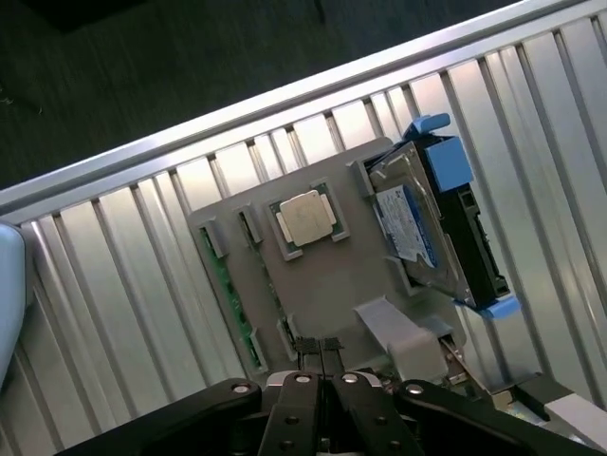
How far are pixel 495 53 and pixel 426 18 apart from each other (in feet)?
3.401

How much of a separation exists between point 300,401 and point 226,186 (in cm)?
29.0

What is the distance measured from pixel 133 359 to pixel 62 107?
1.154 meters

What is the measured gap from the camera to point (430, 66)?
362mm

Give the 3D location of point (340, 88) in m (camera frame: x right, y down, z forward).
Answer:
(0.038, -0.141, 0.367)

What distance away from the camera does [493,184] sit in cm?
36.6

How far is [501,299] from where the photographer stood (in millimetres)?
207

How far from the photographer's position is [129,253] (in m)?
0.358

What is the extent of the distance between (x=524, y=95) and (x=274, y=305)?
0.321 m

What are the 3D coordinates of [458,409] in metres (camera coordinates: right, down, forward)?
(0.038, 0.043, 0.090)

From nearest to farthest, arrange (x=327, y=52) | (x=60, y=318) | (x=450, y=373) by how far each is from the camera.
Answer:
(x=450, y=373) < (x=60, y=318) < (x=327, y=52)

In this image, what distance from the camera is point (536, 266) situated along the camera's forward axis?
1.211 feet

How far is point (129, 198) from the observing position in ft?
1.172

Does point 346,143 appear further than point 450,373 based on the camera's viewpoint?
Yes

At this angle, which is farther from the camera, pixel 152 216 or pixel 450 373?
pixel 152 216

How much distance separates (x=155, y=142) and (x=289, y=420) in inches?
13.04

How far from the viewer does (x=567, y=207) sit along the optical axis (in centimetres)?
36.9

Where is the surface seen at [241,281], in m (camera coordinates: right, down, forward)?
(-0.058, 0.047, 0.354)

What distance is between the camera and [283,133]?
0.360 m

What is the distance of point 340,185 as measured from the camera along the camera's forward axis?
354 mm

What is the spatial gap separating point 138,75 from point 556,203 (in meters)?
1.231

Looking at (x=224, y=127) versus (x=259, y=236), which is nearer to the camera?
(x=259, y=236)

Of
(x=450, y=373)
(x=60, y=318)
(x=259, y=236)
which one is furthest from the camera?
(x=60, y=318)
